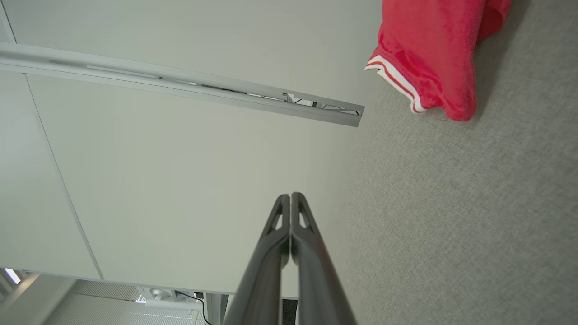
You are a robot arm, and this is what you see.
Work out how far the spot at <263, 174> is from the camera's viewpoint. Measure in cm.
80.1cm.

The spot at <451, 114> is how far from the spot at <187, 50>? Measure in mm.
677mm.

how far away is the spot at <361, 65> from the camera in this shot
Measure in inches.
24.3in.

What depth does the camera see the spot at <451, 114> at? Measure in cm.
15.9cm.

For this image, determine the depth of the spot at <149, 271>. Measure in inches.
40.4in.

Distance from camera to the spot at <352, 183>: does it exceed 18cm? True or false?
True.

